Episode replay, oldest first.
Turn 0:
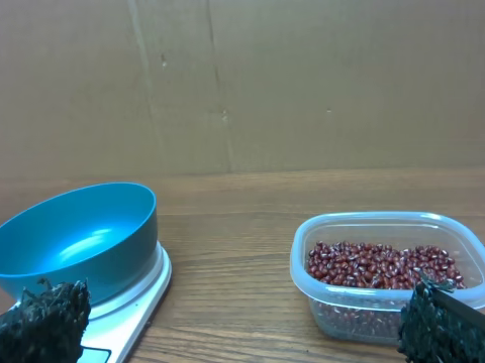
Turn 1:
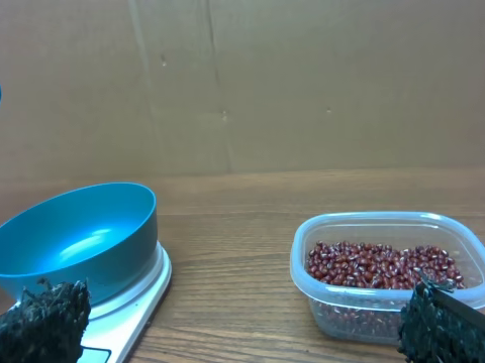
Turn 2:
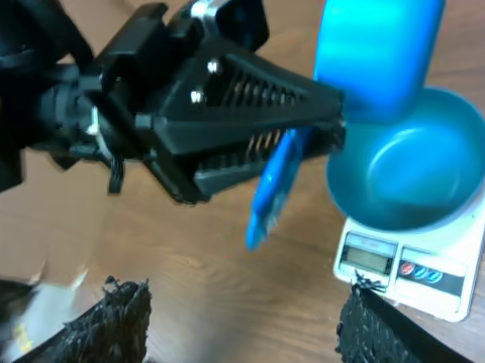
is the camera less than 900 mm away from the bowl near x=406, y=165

Yes

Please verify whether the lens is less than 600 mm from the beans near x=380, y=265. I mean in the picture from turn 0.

Yes

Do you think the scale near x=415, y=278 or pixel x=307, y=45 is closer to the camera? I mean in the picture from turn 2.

In the comparison between the scale near x=415, y=278 and pixel x=307, y=45, the closer to the camera is the scale near x=415, y=278.

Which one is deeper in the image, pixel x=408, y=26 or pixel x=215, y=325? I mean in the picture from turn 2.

Of pixel x=215, y=325 and pixel x=408, y=26, the more remote from the camera is pixel x=215, y=325.

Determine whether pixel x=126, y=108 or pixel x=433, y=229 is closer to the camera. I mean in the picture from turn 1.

Comparing how far pixel x=126, y=108 and pixel x=433, y=229 are from the camera, the nearer is pixel x=433, y=229.

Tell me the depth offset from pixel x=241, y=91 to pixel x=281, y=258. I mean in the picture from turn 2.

The offset in depth of pixel x=281, y=258 relative to pixel x=241, y=91 is 354 mm.

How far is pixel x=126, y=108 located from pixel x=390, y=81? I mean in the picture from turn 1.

The distance from pixel x=126, y=108 to pixel x=390, y=81 is 492 mm.

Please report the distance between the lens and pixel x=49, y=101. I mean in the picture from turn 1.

The camera depth at pixel x=49, y=101 is 683 mm.

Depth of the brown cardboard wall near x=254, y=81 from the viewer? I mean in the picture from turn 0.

The brown cardboard wall near x=254, y=81 is at a depth of 580 mm.

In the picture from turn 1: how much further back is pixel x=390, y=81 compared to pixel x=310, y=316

Compared with pixel x=310, y=316, pixel x=390, y=81 is farther from the lens by 216 mm.

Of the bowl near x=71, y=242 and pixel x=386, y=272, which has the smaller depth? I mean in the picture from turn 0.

Looking at the bowl near x=71, y=242 and pixel x=386, y=272, what sits nearer the lens is pixel x=386, y=272.

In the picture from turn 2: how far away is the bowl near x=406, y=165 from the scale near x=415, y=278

Going straight from the scale near x=415, y=278 to the bowl near x=406, y=165 covers 133 mm.

